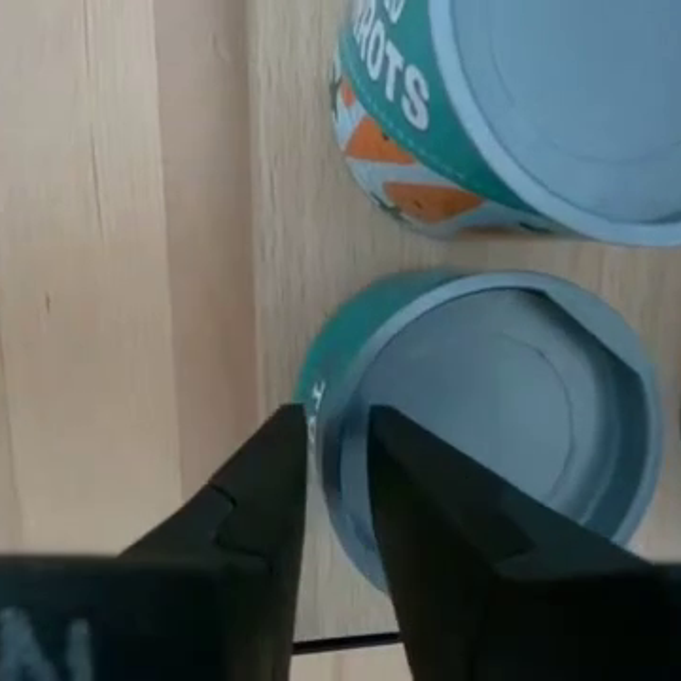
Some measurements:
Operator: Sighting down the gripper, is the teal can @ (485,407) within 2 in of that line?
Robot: yes
